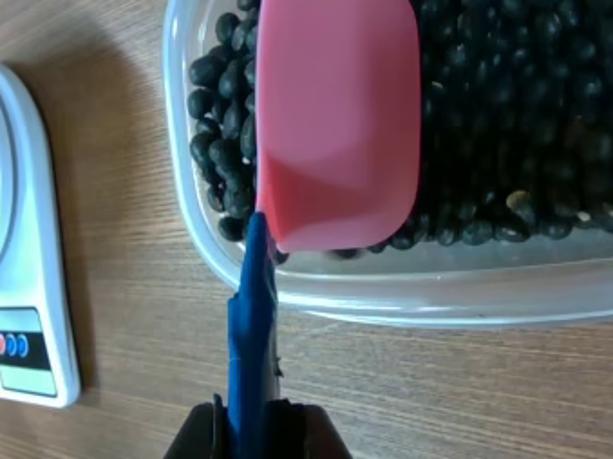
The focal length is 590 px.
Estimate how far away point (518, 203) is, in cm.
15.9
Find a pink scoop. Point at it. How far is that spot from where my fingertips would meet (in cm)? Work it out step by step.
Where the fingertips would meet: pixel (262, 434), depth: about 9.5 cm
Pink scoop: pixel (339, 96), depth: about 12.3 cm
Ahead = object depth - fingertip depth = 12.3 - 9.5 = 2.8 cm
Right of the fingertips: about 1.6 cm
Down from the fingertips: about -6.1 cm
Total distance = sqrt(ahead^2 + right^2 + down^2) = sqrt(2.8^2 + 1.6^2 + (-6.1)^2) = 6.9 cm
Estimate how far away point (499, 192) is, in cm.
16.5
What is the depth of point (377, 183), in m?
0.127
